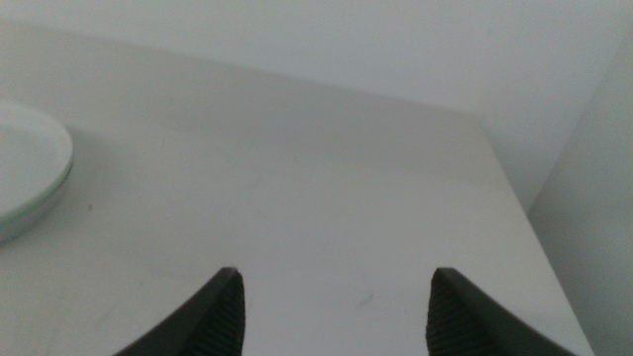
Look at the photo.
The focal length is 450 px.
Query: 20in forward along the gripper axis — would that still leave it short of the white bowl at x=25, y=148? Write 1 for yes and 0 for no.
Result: 0
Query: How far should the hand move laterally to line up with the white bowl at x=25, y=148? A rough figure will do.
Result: left by 25cm
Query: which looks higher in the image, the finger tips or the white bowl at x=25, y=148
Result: the white bowl at x=25, y=148
